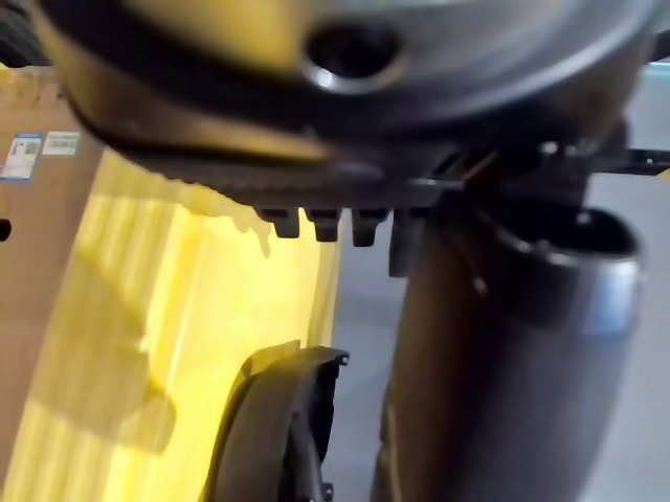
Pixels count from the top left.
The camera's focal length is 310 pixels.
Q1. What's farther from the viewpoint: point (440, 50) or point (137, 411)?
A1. point (137, 411)

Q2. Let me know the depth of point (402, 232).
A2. ~4.9 in

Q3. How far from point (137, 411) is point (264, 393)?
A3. ~3.2 in

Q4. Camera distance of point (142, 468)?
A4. ~5.4 in

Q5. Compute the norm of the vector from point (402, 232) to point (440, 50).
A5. ~3.3 in

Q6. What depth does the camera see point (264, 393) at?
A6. ~8.1 in

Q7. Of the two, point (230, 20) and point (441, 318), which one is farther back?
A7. point (441, 318)

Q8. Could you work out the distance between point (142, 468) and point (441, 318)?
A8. ~6.0 in

